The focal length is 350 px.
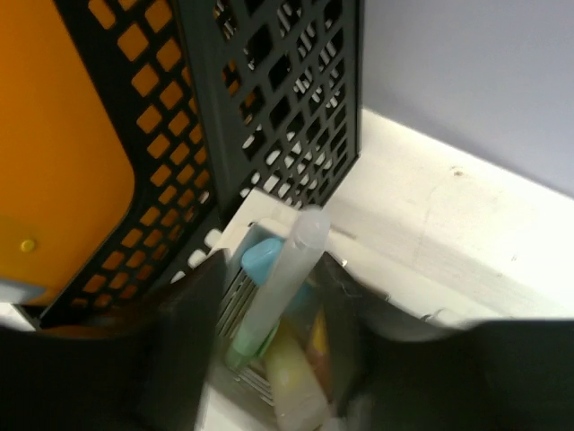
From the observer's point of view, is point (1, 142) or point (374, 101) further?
point (374, 101)

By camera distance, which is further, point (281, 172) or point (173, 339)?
point (281, 172)

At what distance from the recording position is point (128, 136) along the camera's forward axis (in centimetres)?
20.8

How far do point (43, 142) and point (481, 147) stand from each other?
0.322 meters

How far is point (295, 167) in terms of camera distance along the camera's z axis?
0.730ft

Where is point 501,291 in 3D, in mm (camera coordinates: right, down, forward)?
(165, 54, 267)

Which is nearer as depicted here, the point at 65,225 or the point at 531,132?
the point at 65,225

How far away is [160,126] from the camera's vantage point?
0.223 meters

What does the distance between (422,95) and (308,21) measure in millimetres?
179

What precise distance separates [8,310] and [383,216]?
36.0 cm

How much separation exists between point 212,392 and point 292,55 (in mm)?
154

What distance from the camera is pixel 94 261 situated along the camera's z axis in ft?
0.789

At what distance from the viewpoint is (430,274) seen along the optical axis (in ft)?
0.920

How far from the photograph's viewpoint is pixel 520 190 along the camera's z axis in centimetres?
29.1

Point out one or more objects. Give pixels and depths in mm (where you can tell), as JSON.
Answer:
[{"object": "basket", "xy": [238, 224], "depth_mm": 180}, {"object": "clear-capped green pen", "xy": [282, 278]}]

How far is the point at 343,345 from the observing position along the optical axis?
9.1 cm

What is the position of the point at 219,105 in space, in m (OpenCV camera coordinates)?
(-0.026, -0.044, 0.135)

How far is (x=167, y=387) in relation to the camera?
79 millimetres
